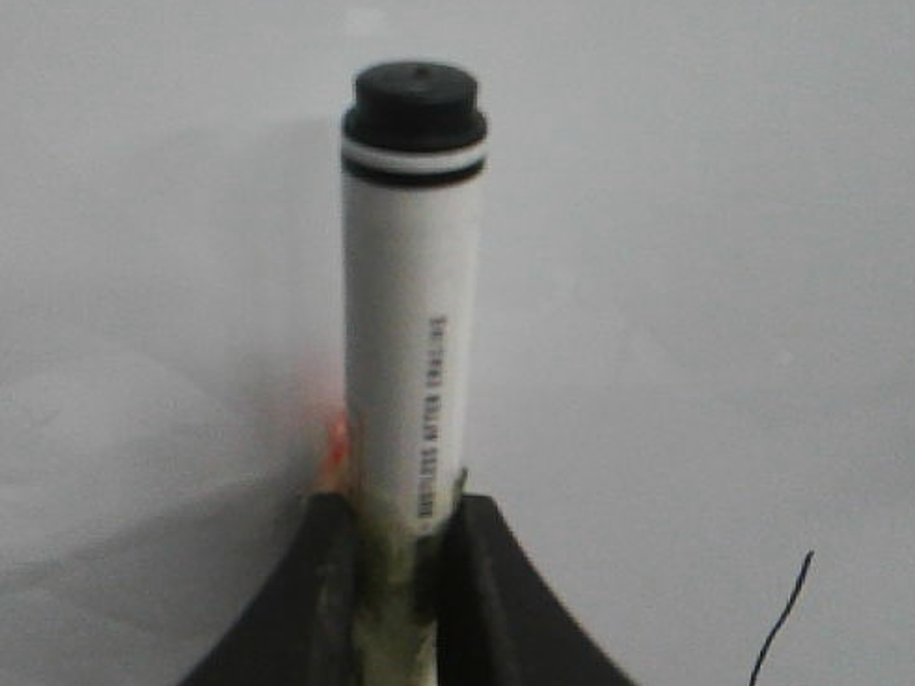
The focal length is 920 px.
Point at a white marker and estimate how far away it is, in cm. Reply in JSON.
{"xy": [412, 150], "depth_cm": 8.2}
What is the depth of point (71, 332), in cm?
12.6
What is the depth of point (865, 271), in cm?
18.1
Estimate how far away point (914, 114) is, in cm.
16.8
